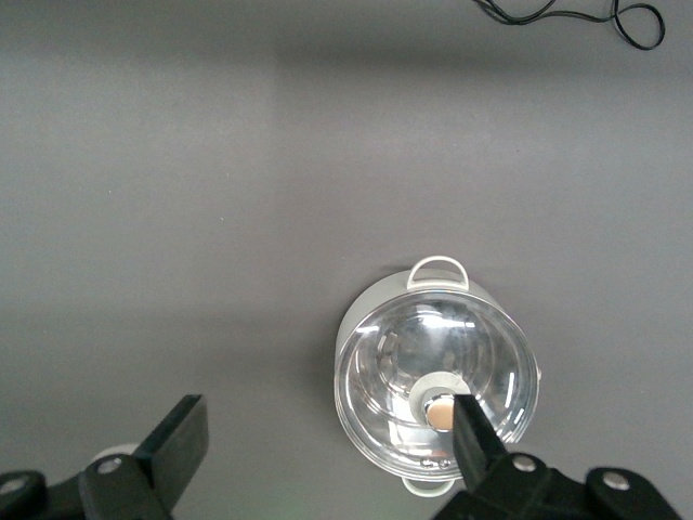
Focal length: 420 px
Straight-line distance, the surface at column 97, row 378 to the surface at column 461, row 356: 542 millimetres.
From the surface at column 122, row 451 to the surface at column 56, row 288 it is 266 millimetres.
In this image, the depth of the surface at column 97, row 378 is roughly 630 millimetres.
The Euclidean distance from the surface at column 557, row 174 to the surface at column 501, row 293 measures 179 millimetres.
The surface at column 122, row 451 has a depth from the camera of 638 millimetres.
The surface at column 461, row 356 sits 585 millimetres from the camera.
The depth of the surface at column 557, row 174 is 572 millimetres.
